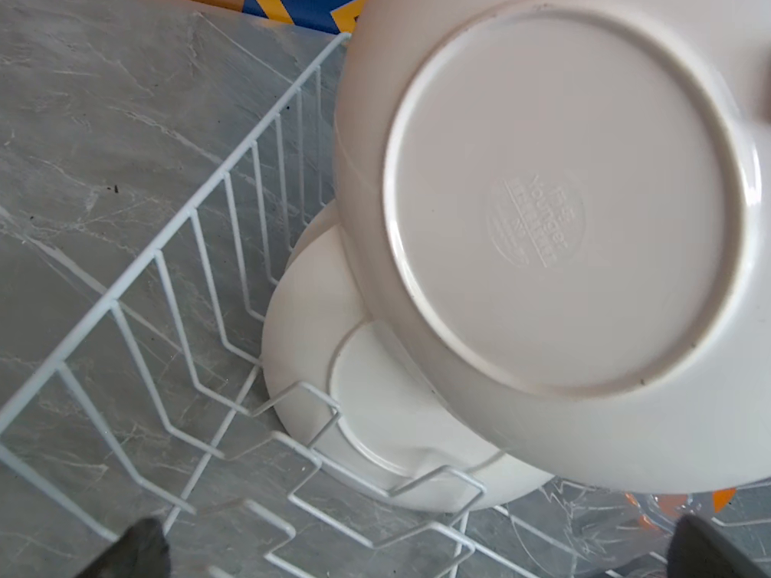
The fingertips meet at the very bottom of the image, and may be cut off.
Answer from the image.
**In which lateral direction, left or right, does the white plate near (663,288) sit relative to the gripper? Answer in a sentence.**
For alignment with the white plate near (663,288), the direction of travel is right.

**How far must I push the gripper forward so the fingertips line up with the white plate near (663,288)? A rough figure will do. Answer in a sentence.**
The remaining forward travel before the fingers are even with the white plate near (663,288) is 2 inches.

